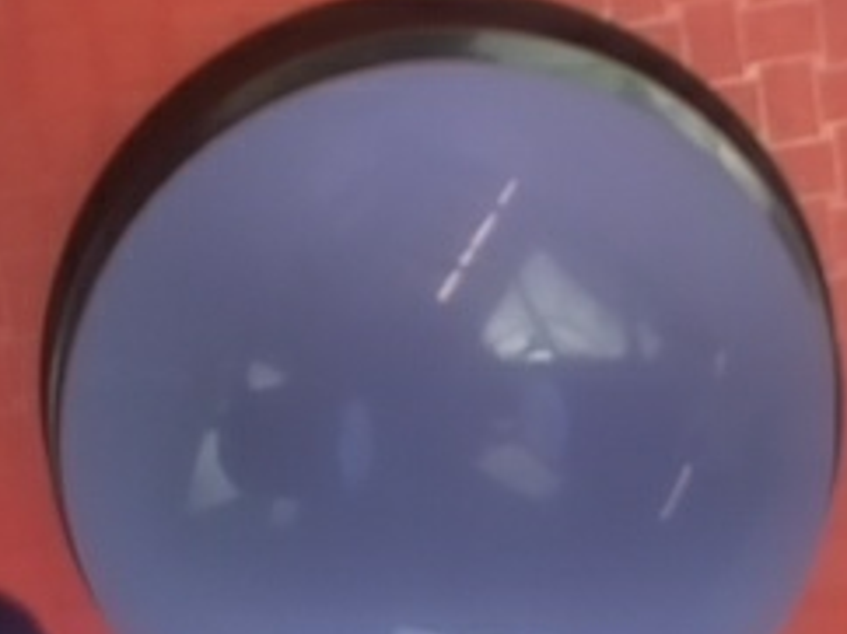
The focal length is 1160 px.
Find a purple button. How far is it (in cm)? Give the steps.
Pixel: (449, 436)
Endpoints: (50, 406), (838, 406)
Span in pixels = 838 - 50 = 788 px
Physical span ~ 7.0 cm
Distance from the camera = focal length * physical span / span in pixels = 1160 * 7.0 / 788 = 10.3 cm
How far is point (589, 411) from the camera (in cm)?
10.0
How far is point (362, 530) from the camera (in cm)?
10.0
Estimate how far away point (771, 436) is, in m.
0.104
